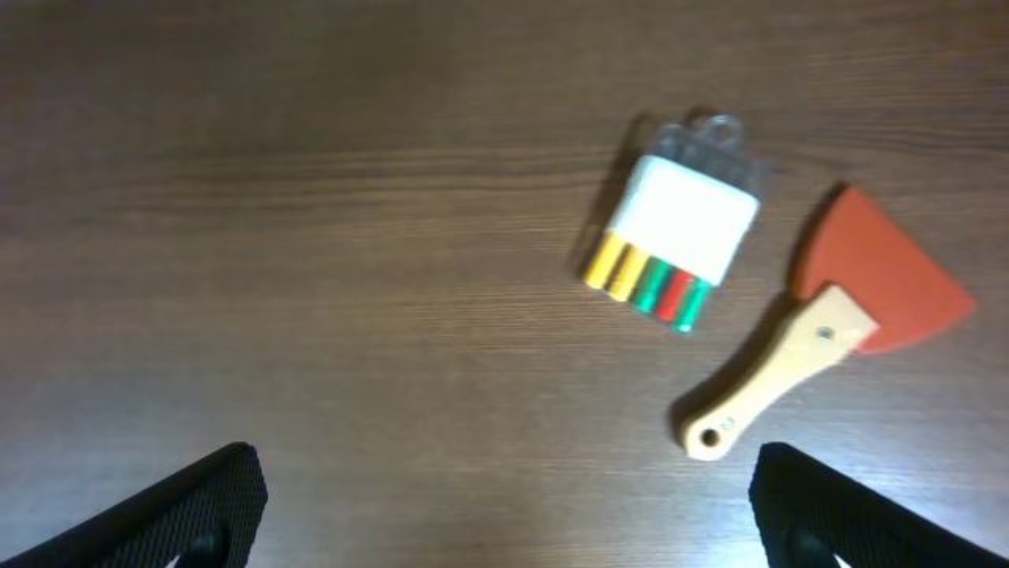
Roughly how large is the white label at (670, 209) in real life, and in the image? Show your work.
Actual span ≈ 7.0 cm
Edges: (628, 189), (739, 243)
Span in pixels = √((739 - 628)² + (243 - 189)²) = 123 px
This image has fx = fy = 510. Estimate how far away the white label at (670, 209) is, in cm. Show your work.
Distance = focal length · actual span / span in pixels = 510 · 7.0 / 123 = 29.0 cm
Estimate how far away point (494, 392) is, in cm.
32.9
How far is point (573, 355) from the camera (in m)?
0.33
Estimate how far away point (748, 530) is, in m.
0.31
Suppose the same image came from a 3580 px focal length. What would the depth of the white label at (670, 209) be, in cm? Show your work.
Distance = focal length · actual span / span in pixels = 3580 · 7.0 / 123 = 203.7 cm
